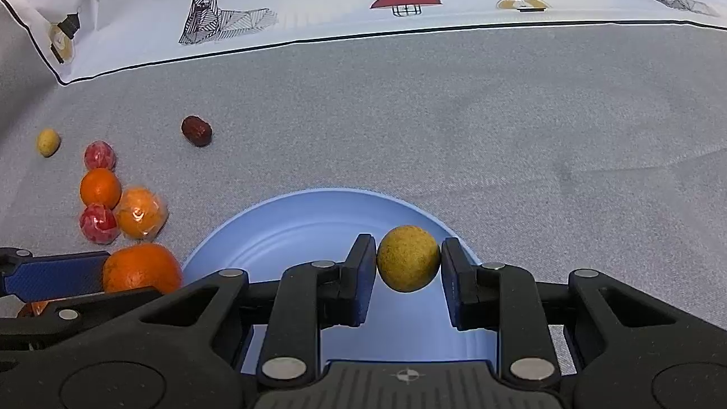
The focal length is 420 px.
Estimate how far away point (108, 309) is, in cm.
11.0
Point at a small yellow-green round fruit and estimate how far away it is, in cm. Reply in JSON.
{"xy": [407, 257], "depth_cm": 12.8}
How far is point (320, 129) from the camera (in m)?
0.336
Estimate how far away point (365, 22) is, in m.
0.441
